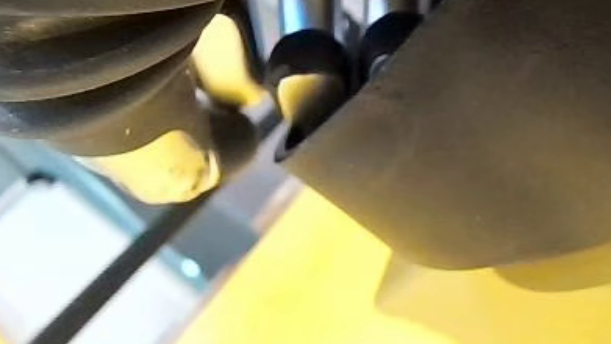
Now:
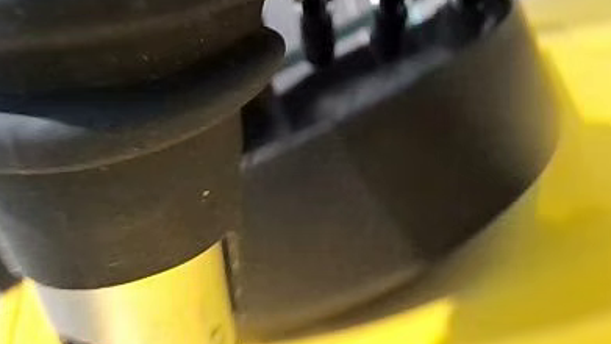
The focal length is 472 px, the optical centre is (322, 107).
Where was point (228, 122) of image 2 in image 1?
on the gripper
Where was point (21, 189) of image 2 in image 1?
on the gripper
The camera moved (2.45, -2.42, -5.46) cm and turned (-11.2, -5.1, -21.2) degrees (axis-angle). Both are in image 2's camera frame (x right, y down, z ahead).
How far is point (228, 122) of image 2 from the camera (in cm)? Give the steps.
Match in image 1: it moves with the camera, so can't triangulate
Depth by eye ≈ 6.9 cm
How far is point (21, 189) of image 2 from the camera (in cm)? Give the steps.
Match in image 1: it moves with the camera, so can't triangulate
Depth by eye ≈ 5.9 cm
